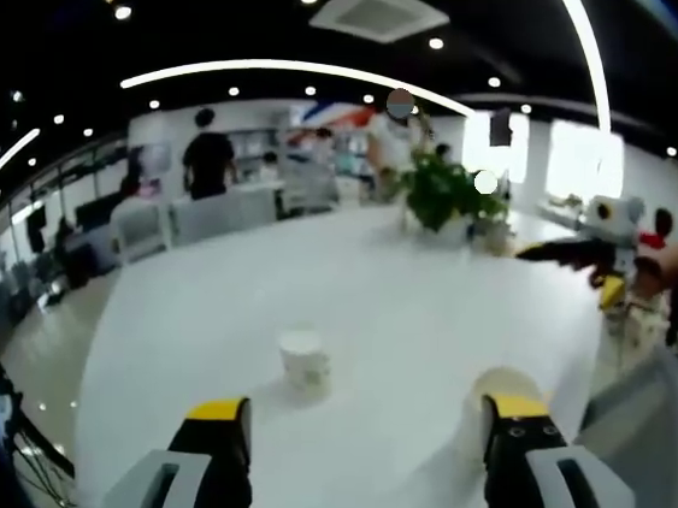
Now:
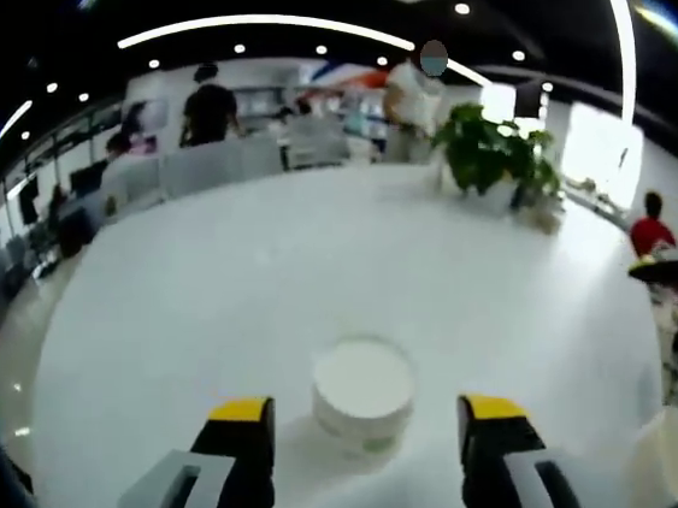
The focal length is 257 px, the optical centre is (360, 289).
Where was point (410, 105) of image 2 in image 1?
[384, 151]
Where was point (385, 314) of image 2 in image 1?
[337, 327]
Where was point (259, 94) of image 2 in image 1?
[254, 136]
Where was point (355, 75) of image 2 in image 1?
[344, 114]
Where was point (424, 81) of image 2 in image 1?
[394, 127]
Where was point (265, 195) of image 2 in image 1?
[261, 244]
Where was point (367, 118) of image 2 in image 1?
[357, 156]
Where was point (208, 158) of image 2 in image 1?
[213, 209]
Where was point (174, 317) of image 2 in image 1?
[201, 331]
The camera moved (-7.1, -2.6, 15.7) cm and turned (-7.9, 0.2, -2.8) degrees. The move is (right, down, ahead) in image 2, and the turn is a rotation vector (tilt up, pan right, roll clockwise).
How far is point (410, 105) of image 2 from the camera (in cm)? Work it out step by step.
In image 1: (384, 151)
Lens distortion: too large to triangulate
Depth ≈ 115.0 cm
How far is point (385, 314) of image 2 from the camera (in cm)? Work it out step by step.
In image 1: (337, 327)
Lens distortion: small
Corrected for the turn = (337, 327) rotated by (7.9, -0.2, 2.8) degrees = (335, 290)
Disparity in x = 335 − 385 = -50 px
Pixels from centre = 335 − 360 = -25 px
Depth = (focal length × move right − pixels from centre × move ahead) / disparity = (257 × (-7.1) − (-25) × 15.7) / (-50) = (-1824.7 − (-392.5)) / (-50) = -1432.2 / (-50) = 28.6 cm
